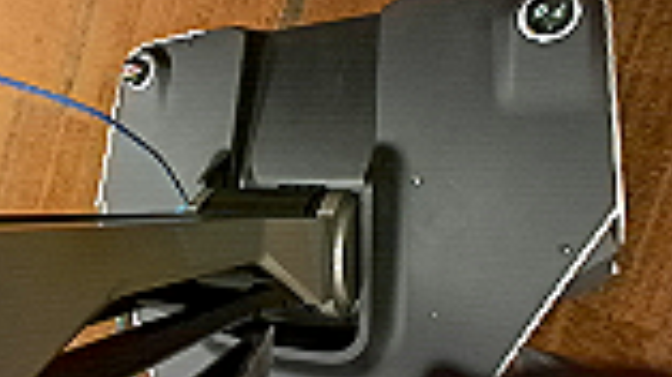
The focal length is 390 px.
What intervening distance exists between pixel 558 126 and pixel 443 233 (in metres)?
0.151

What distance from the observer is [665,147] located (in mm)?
571

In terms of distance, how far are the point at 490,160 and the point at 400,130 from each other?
96 mm

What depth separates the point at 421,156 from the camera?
40.5 cm

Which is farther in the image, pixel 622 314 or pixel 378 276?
pixel 622 314

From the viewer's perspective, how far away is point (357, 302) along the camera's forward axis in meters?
0.385

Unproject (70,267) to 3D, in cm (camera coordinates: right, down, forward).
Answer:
(-10.3, 3.1, 15.0)

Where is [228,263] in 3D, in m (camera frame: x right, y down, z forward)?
(-0.065, 0.045, 0.234)

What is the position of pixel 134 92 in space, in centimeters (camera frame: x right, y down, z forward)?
(-30.0, -14.4, 57.3)

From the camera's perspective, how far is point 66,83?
3.500ft

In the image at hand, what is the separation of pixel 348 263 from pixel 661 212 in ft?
1.682

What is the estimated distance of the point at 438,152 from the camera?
15.80 inches

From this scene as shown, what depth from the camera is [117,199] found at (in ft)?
1.842

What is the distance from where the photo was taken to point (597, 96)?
365 mm

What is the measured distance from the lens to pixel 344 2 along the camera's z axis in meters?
0.762

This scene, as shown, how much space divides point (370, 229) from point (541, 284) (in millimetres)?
164

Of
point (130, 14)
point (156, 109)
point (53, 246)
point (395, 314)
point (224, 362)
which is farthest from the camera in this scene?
point (130, 14)

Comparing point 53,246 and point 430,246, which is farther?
point 430,246

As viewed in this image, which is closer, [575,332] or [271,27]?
[575,332]

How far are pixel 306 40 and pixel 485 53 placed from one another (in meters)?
0.238

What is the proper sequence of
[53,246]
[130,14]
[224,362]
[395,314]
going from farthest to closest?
1. [130,14]
2. [395,314]
3. [53,246]
4. [224,362]

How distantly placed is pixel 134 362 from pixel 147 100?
47.2 cm

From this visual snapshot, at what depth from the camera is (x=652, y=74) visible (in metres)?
0.578
